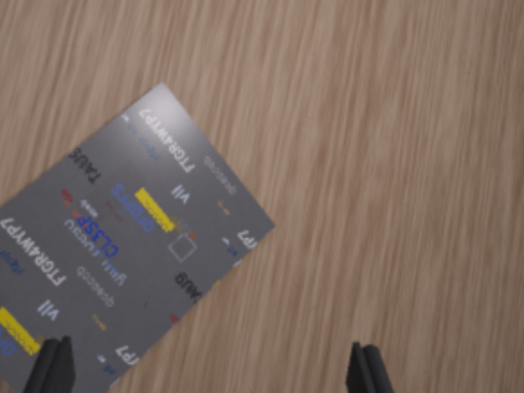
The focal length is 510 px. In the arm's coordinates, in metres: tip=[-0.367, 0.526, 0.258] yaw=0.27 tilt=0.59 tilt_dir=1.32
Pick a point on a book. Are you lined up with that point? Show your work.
Book: pixel (99, 251)
Where the gripper would land: (99, 235)
Gap right in the picture ≈ 0.001 m
Gap up in the picture ≈ -0.012 m
Picture right, in the arm's axes = (cos(yaw), sin(yaw)) = (cos(0.27), sin(0.27)) = (0.964, 0.267)
Picture up, in the arm's axes = (-sin(yaw), cos(yaw)) = (-0.267, 0.964)
Move = gap right · picture right + gap up · picture up = 0.001 · (0.964, 0.267) + (-0.012) · (-0.267, 0.964) = (0.004, -0.011) m
New position = tip + move = (-0.367, 0.526) + (0.004, -0.011) = (-0.363, 0.515) m
Distance to move = √(0.004² + (-0.011)²) = 0.012 m
Lined up (within 0.02 m)? 0.012 < 0.02, so yes
